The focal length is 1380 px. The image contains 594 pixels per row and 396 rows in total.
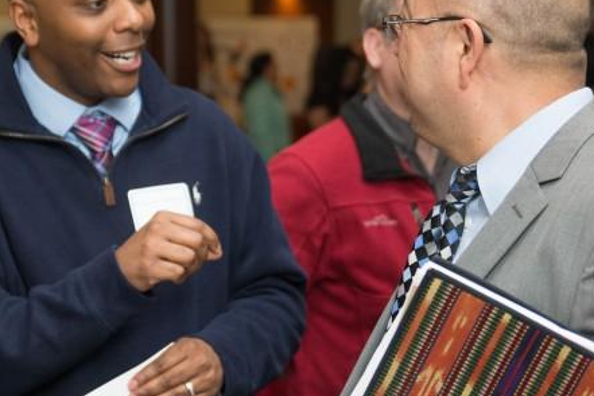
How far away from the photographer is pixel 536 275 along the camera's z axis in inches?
54.4

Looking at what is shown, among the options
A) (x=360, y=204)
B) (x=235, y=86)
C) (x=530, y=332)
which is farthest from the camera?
(x=235, y=86)

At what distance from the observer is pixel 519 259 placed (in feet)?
4.58

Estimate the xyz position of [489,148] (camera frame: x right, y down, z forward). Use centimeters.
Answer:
(20, -5, 145)

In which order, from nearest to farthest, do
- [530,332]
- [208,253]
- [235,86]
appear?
[530,332] < [208,253] < [235,86]

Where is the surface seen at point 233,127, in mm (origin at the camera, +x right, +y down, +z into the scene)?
(-99, -111, 2165)

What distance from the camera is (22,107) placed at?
6.44 feet

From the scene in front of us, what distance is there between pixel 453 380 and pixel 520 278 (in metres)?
0.13

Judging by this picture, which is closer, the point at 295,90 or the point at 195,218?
the point at 195,218

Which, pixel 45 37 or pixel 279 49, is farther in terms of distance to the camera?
pixel 279 49

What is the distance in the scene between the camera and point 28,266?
6.25 ft

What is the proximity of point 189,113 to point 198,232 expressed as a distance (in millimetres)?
366

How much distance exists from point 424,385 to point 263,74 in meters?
8.32

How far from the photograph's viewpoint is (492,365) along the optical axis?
1.34 metres

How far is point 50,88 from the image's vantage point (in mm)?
2005

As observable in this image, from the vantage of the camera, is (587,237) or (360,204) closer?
(587,237)

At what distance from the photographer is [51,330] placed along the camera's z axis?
5.84 ft

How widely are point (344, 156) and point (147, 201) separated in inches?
27.1

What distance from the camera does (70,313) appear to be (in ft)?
5.84

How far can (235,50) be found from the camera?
11.9 metres

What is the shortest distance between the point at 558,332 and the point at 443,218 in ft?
0.95

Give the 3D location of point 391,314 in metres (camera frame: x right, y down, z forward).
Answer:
(0.11, 0.13, 1.55)

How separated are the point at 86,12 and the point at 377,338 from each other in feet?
2.27
